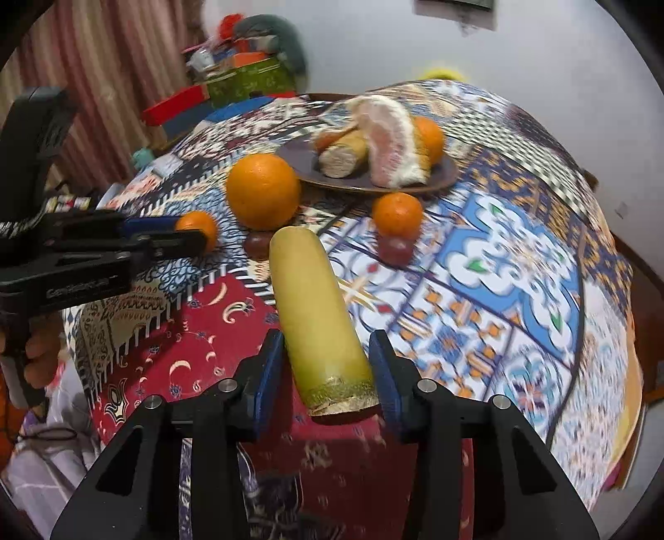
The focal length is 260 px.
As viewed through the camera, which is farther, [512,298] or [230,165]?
[230,165]

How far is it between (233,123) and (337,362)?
1.344ft

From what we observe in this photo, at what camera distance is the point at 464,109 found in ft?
1.21

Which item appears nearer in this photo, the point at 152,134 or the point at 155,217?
the point at 155,217

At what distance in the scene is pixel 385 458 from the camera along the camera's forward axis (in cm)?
9.3

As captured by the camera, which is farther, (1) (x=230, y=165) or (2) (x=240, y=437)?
(1) (x=230, y=165)

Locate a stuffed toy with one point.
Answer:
(289, 41)

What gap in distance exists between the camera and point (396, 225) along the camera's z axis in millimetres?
162

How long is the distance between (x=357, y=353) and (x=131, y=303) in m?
0.16

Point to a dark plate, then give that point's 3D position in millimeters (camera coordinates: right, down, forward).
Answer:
[440,175], at (109, -94, 211)

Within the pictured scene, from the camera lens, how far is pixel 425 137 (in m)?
0.21

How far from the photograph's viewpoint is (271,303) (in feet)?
0.51

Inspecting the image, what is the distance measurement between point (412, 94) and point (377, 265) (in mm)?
433

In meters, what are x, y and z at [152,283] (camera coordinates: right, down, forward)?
(-0.132, 0.006, 0.166)

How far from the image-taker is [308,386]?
9.5cm

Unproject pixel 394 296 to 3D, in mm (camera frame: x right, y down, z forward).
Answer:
(42, 13, 148)

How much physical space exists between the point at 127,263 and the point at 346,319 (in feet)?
0.34

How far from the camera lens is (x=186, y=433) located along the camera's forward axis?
0.200 ft

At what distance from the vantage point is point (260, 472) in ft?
0.30

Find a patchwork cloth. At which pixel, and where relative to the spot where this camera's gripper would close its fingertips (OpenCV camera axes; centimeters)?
(518,270), offset (13.8, -4.0, 1.6)
